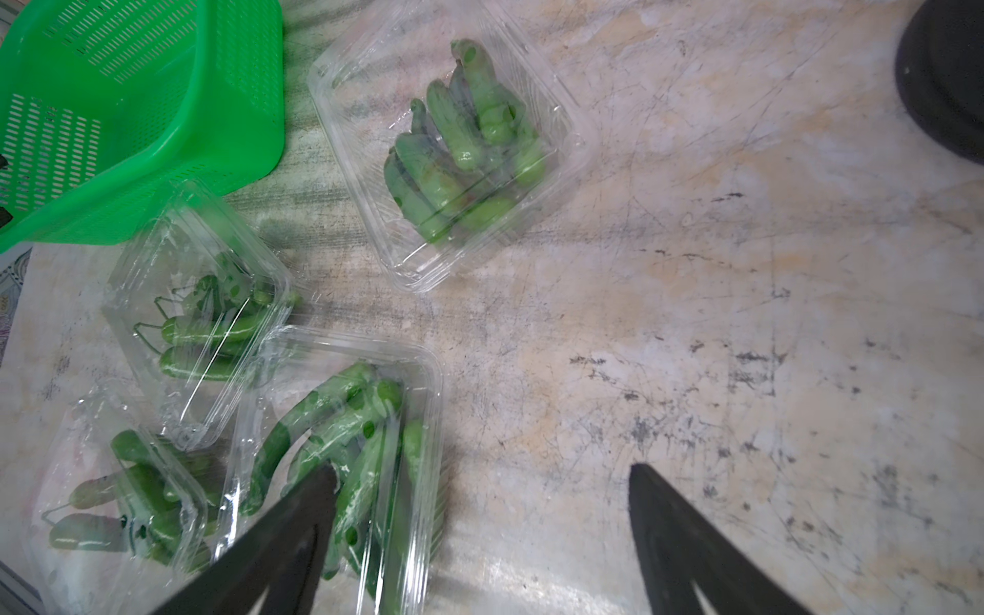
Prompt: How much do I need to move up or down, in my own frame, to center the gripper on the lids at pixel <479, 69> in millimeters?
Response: 109 millimeters up.

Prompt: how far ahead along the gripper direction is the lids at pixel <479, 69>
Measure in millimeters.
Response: About 195 millimeters.

